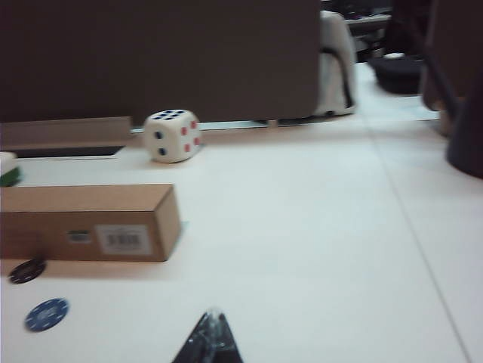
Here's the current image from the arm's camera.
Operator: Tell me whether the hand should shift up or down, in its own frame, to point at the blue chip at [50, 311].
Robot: In the end effector's frame, pointing straight at the blue chip at [50, 311] requires the gripper to move down.
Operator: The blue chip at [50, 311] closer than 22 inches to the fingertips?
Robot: yes
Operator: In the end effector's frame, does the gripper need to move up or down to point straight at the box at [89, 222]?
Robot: To aim directly at the box at [89, 222], the end effector must shift, in its own frame, down.
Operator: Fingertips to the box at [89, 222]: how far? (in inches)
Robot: From the fingertips, the distance to the box at [89, 222] comes to 13.0 inches.
